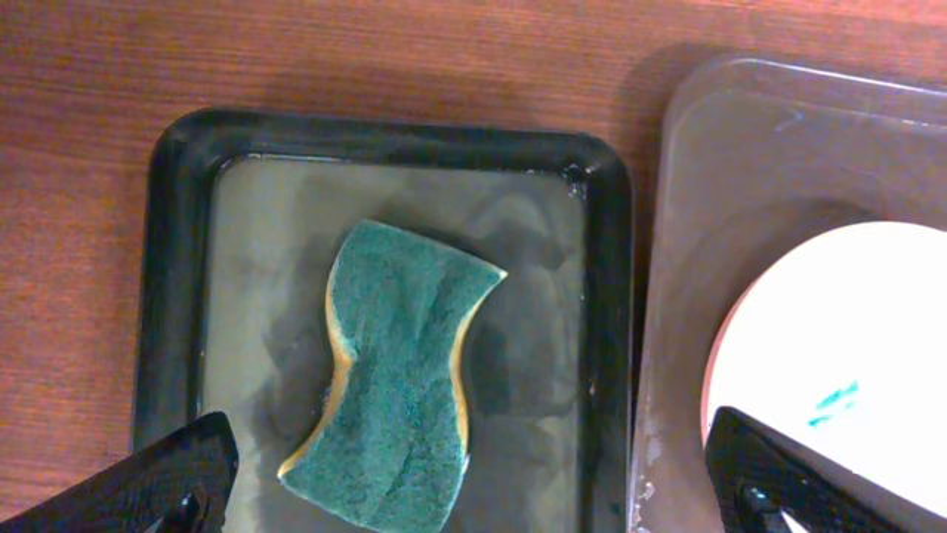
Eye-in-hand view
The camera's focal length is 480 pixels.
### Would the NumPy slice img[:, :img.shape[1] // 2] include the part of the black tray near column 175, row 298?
Yes.

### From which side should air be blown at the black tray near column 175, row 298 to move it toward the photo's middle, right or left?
Left.

